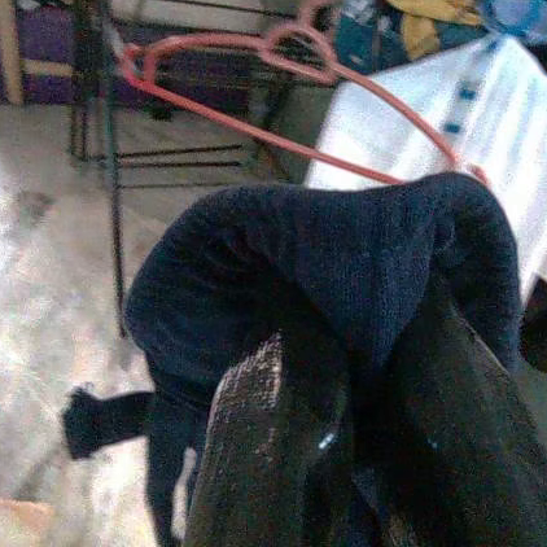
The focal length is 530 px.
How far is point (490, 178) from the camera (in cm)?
55.8
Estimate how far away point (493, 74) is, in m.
0.518
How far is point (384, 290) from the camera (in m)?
0.066
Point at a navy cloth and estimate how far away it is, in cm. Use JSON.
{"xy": [359, 252], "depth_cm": 6.7}
